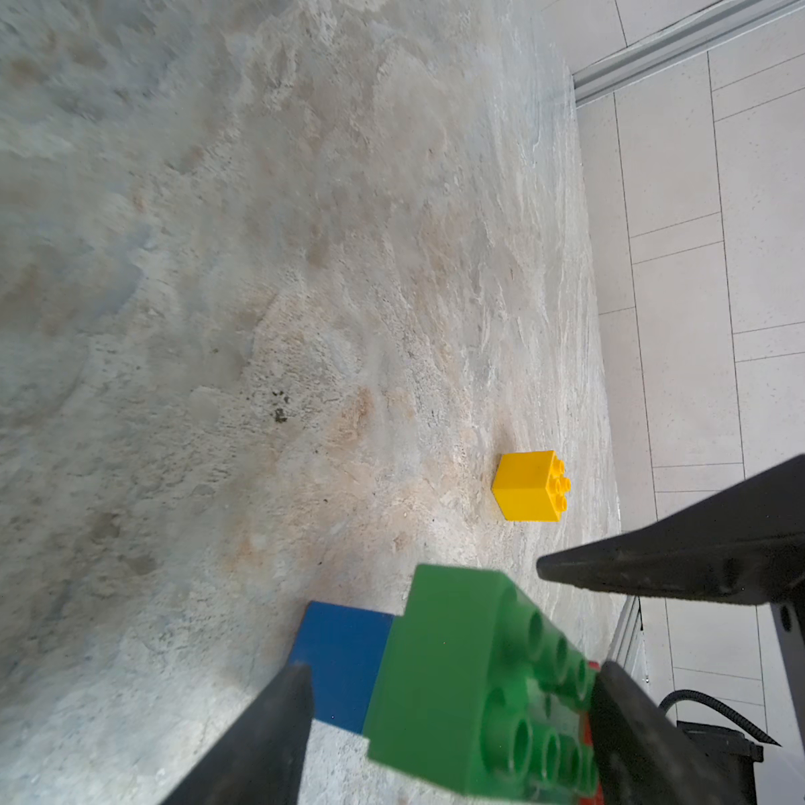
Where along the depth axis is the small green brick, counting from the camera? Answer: around 68 mm
